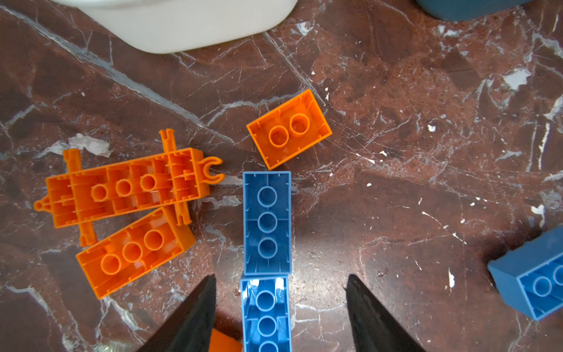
Going sideways from the left border of the picture to the blue brick seen at 266,189, would the path cross the orange lego seen at 153,240's horizontal position?
yes

Looking from the camera, should the label 'the small orange plastic brick seen at 292,127 is on the left of the orange lego seen at 153,240' be rejected?
yes

Would a line sliding down from the top of the photo reach the orange lego seen at 153,240 before the small orange plastic brick seen at 292,127?
no

If the image were rotated a full 360 degrees, which side would the white container seen at 159,26 be on, right or left?
left

